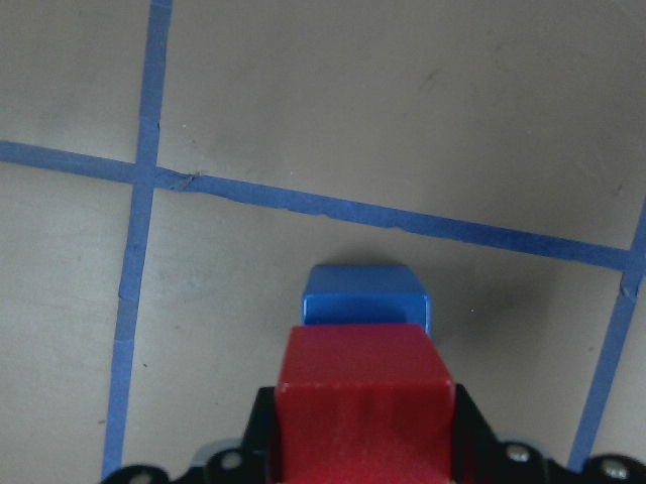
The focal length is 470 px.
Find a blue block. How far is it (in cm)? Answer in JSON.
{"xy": [341, 294], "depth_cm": 17.8}
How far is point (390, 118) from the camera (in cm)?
21.4
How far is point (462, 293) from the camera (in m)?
0.23
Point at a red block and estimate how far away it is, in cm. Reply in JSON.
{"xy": [366, 390], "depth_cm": 12.9}
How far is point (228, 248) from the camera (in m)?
0.23
